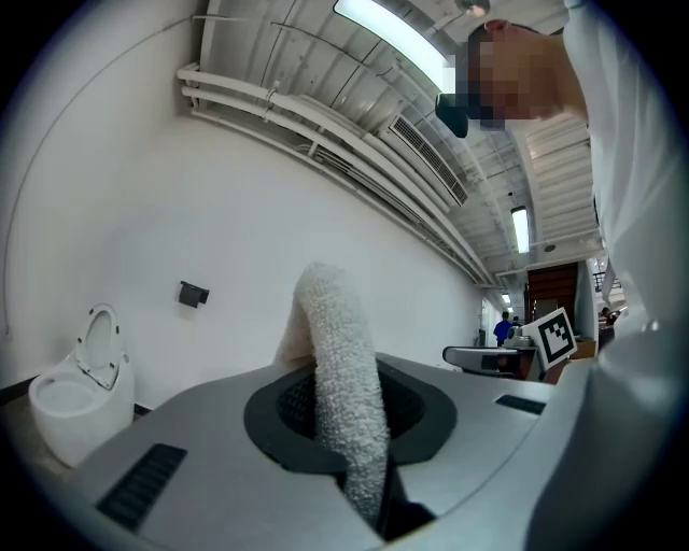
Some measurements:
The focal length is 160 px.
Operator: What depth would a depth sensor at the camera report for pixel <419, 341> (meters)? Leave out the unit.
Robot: 2.1
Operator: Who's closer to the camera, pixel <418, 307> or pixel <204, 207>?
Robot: pixel <204, 207>
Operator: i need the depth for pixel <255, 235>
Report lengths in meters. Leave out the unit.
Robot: 1.2
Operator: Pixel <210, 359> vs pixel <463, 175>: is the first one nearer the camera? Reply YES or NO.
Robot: YES
